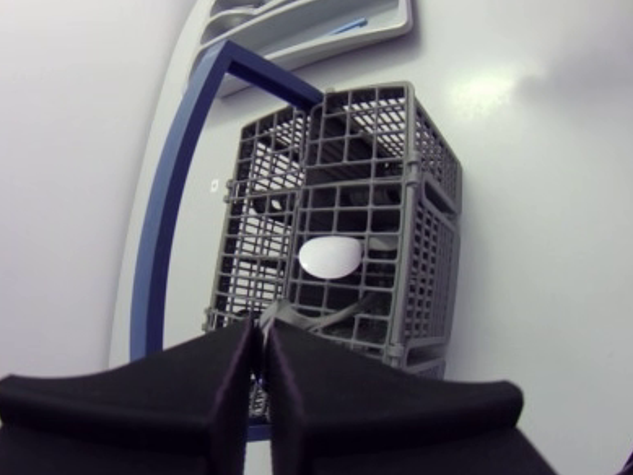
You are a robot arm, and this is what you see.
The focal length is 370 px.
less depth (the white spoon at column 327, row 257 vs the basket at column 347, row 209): The white spoon
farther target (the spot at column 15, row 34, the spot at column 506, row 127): The spot at column 15, row 34
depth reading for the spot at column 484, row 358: 0.250 m
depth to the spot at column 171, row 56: 0.743 m
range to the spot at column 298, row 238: 0.223 m
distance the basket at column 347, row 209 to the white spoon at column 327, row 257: 0.040 m
